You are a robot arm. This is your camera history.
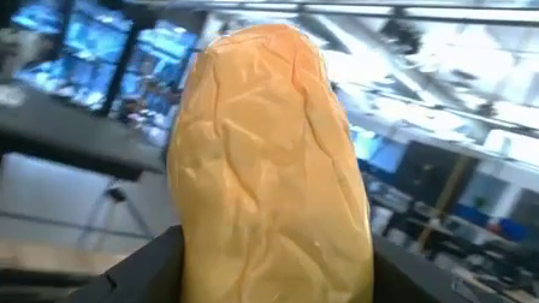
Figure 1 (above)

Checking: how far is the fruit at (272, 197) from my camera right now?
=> 0.09 m
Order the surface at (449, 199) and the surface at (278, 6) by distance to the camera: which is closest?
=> The surface at (449, 199)
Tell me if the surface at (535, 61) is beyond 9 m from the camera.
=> No
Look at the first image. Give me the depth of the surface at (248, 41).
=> 0.11 m
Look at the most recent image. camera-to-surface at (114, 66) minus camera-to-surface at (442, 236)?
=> -1.32 m
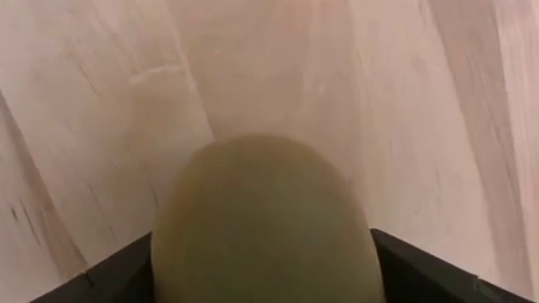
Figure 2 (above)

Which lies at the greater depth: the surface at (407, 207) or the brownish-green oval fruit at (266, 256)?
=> The surface at (407, 207)
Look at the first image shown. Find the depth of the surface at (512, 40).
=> 3.62 m
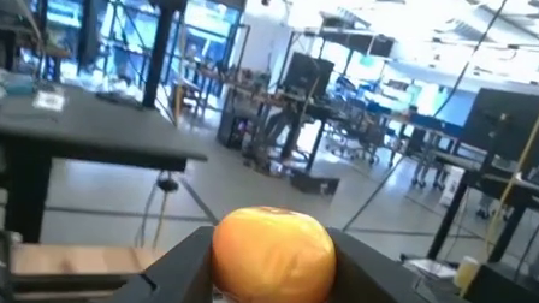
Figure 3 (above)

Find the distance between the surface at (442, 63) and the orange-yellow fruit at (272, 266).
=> 5.50 m
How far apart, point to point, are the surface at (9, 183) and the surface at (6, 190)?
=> 0.02 m
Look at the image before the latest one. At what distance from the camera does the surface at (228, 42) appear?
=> 0.11 m
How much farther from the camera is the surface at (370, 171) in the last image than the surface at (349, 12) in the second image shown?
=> 5.16 m
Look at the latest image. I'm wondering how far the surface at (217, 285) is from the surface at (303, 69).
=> 4.61 m
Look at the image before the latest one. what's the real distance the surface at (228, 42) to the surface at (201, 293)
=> 0.07 m
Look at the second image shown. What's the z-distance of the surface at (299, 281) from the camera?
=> 0.07 m
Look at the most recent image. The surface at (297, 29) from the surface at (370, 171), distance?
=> 2.08 m
